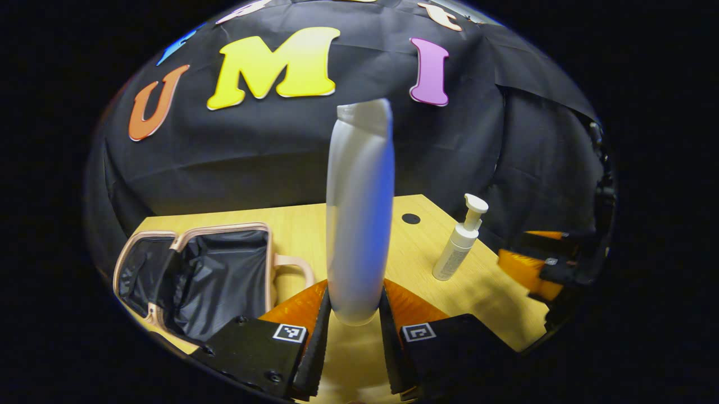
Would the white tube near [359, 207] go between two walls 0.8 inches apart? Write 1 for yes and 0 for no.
0

